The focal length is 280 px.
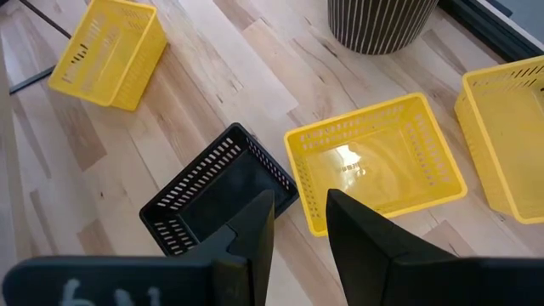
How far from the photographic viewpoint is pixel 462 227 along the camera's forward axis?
0.30 meters

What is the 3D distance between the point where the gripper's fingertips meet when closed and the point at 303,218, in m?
0.23

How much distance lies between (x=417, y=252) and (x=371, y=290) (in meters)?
0.02

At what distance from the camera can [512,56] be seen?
32.2 cm

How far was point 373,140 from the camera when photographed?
0.34 metres

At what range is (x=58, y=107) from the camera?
440mm

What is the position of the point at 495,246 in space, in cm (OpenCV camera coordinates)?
(23.3, 9.7, 29.1)

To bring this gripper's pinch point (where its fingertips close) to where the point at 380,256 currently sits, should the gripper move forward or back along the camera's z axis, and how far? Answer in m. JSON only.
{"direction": "back", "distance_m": 0.047}

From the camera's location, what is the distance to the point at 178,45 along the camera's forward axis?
1.400 ft

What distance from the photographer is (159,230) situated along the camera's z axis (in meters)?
0.31

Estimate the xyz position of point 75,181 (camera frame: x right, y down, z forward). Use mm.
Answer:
(-294, 38, 400)

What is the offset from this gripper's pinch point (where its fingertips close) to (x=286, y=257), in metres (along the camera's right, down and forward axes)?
(0.001, 0.102, 0.215)

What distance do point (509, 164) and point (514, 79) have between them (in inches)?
3.64

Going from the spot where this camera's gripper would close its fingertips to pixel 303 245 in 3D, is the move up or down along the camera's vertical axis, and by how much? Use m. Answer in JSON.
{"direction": "down", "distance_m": 0.087}

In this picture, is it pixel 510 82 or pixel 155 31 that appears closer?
pixel 510 82

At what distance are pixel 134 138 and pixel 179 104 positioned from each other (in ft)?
0.27

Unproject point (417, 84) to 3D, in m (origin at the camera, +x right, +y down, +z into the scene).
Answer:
(0.179, -0.089, 0.346)

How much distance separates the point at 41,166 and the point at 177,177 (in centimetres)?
26.7

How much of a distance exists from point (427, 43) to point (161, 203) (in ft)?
1.28

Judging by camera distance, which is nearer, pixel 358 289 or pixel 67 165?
pixel 358 289

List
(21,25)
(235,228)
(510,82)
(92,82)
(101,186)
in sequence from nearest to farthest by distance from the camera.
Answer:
(235,228)
(510,82)
(101,186)
(92,82)
(21,25)

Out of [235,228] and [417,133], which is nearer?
[235,228]

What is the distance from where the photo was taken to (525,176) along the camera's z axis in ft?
0.98

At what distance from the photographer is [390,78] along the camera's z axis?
0.35m

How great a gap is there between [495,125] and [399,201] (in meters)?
0.14

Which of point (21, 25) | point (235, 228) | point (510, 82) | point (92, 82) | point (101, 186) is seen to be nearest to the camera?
point (235, 228)

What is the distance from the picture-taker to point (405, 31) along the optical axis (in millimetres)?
327
